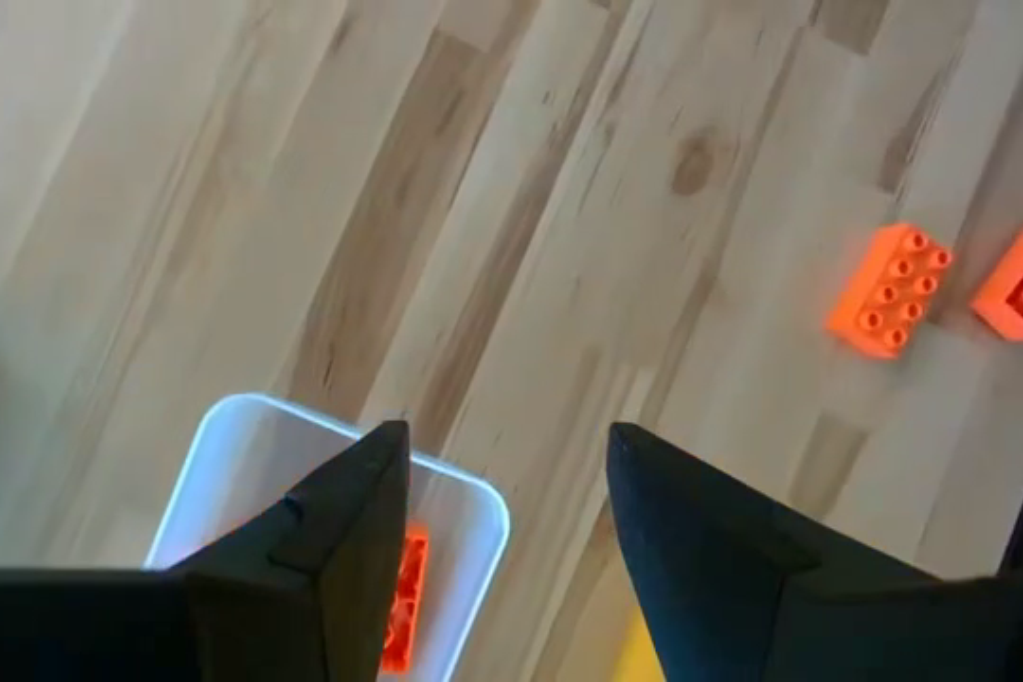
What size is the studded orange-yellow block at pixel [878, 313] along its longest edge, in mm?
About 67 millimetres
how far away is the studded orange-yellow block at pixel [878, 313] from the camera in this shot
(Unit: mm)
About 317 millimetres
